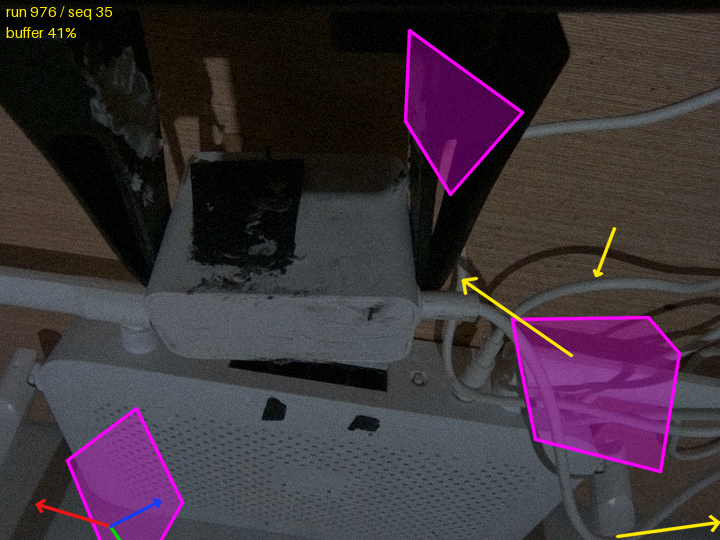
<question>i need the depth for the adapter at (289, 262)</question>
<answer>4.1 inches.</answer>
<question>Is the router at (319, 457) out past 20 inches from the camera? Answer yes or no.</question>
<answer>No.</answer>
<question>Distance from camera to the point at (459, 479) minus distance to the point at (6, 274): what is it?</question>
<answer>1.4 inches.</answer>
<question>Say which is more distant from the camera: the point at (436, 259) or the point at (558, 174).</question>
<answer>The point at (558, 174).</answer>
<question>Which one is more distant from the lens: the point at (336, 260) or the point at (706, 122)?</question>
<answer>The point at (706, 122).</answer>
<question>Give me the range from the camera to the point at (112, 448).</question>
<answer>7.3 inches.</answer>
